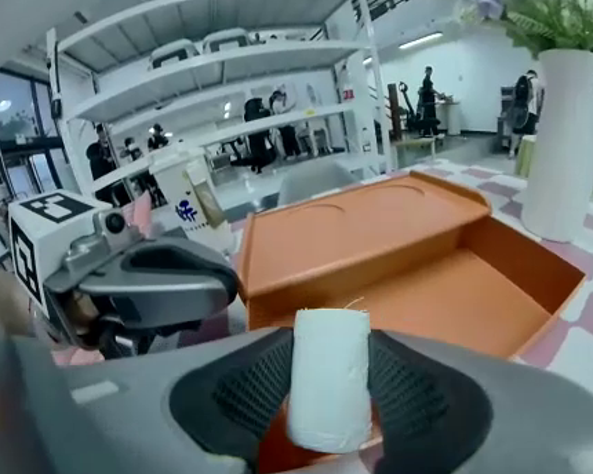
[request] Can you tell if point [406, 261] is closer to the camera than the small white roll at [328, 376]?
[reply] No
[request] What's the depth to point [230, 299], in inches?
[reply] Roughly 5.2 in
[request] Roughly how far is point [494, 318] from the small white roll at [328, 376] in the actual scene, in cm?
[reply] Roughly 15.5 cm
